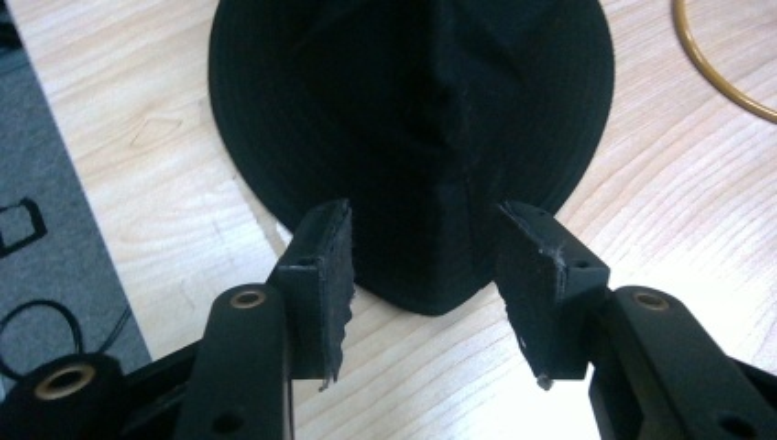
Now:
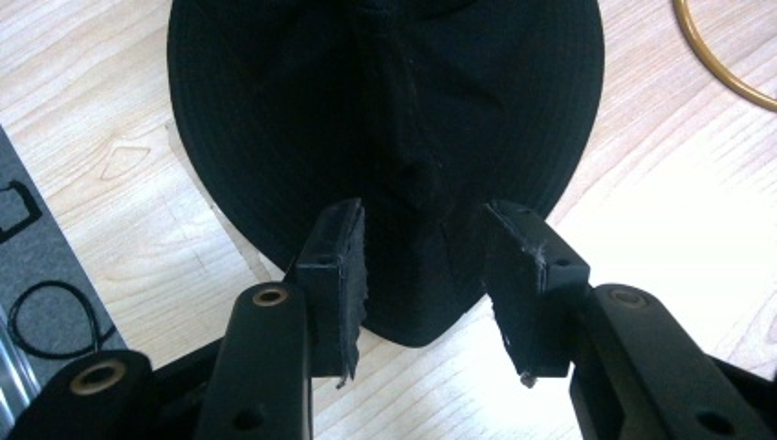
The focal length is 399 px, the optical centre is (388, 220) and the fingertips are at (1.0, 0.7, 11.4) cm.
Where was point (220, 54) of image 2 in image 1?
[260, 41]
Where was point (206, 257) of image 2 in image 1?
[223, 224]
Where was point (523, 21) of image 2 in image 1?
[544, 3]
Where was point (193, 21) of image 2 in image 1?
[237, 14]
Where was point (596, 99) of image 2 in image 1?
[608, 101]
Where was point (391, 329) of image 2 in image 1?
[408, 297]
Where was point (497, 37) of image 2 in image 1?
[522, 11]
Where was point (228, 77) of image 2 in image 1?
[264, 61]
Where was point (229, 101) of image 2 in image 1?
[264, 81]
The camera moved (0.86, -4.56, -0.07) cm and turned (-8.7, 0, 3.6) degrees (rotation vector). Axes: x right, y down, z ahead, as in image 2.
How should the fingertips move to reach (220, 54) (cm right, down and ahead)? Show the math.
Same point in image 1: (260, 41)
Lens distortion: small
With the camera's turn undone = (260, 41) rotated by (8.7, 0, -3.6) degrees = (235, -28)
Shift in y = -28 - 54 = -82 px
Pixels from centre = -28 - 220 = -248 px
Depth = (focal length * move down - pixels from centre * move ahead) / shift = (399 * (-4.56) - (-248) * (-0.07)) / (-82) = (-1819.44 - 17.36) / (-82) = -1836.8 / (-82) = 22.4 cm
Right of the camera = (x - centre x) * depth / focal length = (220 - 388) * 22.4 / 399 = -9.4 cm
Down from the camera = (y - centre y) * depth / focal length = (54 - 220) * 22.4 / 399 = -9.3 cm
Offset = (right, down, depth) - fingertips = (-9.4, -9.3, 22.4) - (1.0, 0.7, 11.4) = (-10.4, -10.0, 11.0) cm
Would the fingertips close on that exact spot? no
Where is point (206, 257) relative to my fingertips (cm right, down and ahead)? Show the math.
Same point in image 1: (223, 224)
Lens distortion: small
With the camera's turn undone = (223, 224) rotated by (8.7, 0, -3.6) degrees = (220, 174)
Shift in y = 174 - 257 = -83 px
Pixels from centre = 174 - 220 = -46 px
Depth = (focal length * move down - pixels from centre * move ahead) / shift = (399 * (-4.56) - (-46) * (-0.07)) / (-83) = (-1819.44 - 3.22) / (-83) = -1822.66 / (-83) = 22.0 cm
Right of the camera = (x - centre x) * depth / focal length = (206 - 388) * 22.0 / 399 = -10.0 cm
Down from the camera = (y - centre y) * depth / focal length = (257 - 220) * 22.0 / 399 = 2.0 cm
Offset = (right, down, depth) - fingertips = (-10.0, 2.0, 22.0) - (1.0, 0.7, 11.4) = (-11.0, 1.3, 10.6) cm
Would the fingertips close on that exact spot? no
